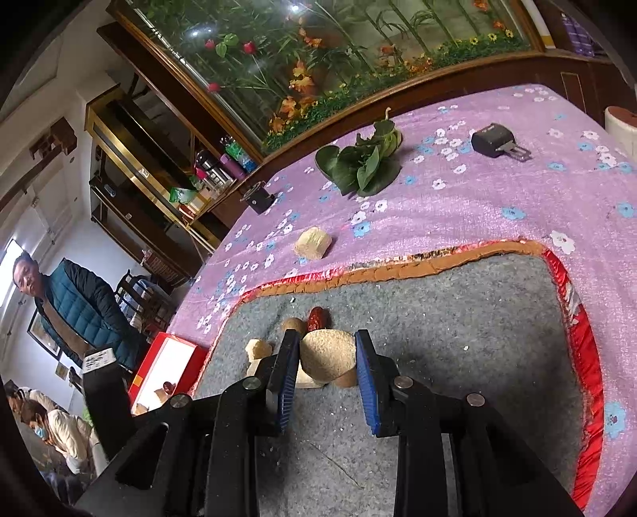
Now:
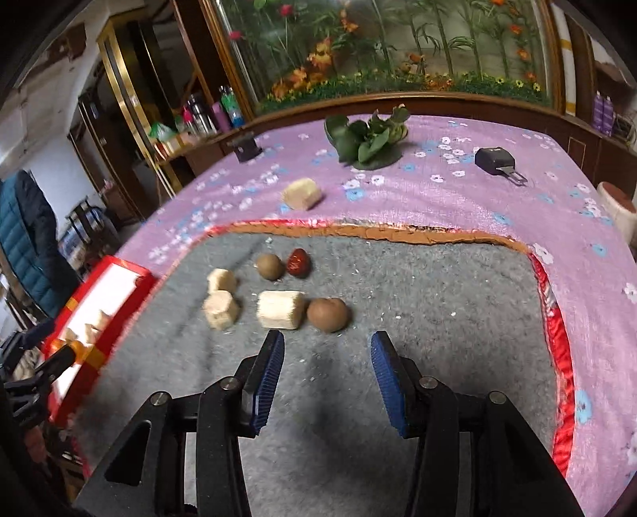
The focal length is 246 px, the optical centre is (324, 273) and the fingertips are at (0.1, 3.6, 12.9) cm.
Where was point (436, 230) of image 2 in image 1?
[441, 253]
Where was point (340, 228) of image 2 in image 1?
[351, 275]
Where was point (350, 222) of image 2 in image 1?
[359, 266]
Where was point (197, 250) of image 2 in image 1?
[235, 318]
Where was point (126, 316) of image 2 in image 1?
[188, 387]
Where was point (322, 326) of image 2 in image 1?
[345, 381]
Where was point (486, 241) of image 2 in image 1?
[494, 253]
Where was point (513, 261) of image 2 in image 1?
[527, 269]
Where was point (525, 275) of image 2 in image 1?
[541, 282]
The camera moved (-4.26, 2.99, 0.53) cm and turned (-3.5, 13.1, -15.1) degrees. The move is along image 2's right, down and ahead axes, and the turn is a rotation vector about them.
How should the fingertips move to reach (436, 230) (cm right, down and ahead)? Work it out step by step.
In image 1: (441, 253)
Lens distortion: small
Without the rotation = (441, 253) rotated by (3.5, -13.1, 15.1) degrees = (382, 262)
Parallax in x = 382 − 436 = -54 px
Pixels from centre = 382 − 324 = 58 px
Depth = (focal length × move right − pixels from centre × move ahead) / parallax = (246 × (-4.26) − 58 × 0.53) / (-54) = (-1047.96 − 30.74) / (-54) = -1078.7 / (-54) = 20.0 cm
Right of the camera ≈ 10.0 cm
Down from the camera ≈ -3.9 cm
Offset = (right, down, depth) − fingertips = (10.0, -3.9, 20.0) − (0.1, 3.6, 12.9) = (9.9, -7.5, 7.1) cm
Between the fingers? no
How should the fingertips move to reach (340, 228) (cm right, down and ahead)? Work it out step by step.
In image 1: (351, 275)
Lens distortion: small
Without the rotation = (351, 275) rotated by (3.5, -13.1, 15.1) degrees = (296, 260)
Parallax in x = 296 − 340 = -44 px
Pixels from centre = 296 − 324 = -28 px
Depth = (focal length × move right − pixels from centre × move ahead) / parallax = (246 × (-4.26) − (-28) × 0.53) / (-44) = (-1047.96 − (-14.84)) / (-44) = -1033.12 / (-44) = 23.5 cm
Right of the camera = (x − centre x) × depth / focal length = (340 − 324) × 23.5 / 246 = 1.5 cm
Down from the camera = (y − centre y) × depth / focal length = (228 − 273) × 23.5 / 246 = -4.3 cm
Offset = (right, down, depth) − fingertips = (1.5, -4.3, 23.5) − (0.1, 3.6, 12.9) = (1.4, -7.9, 10.6) cm
Between the fingers? no
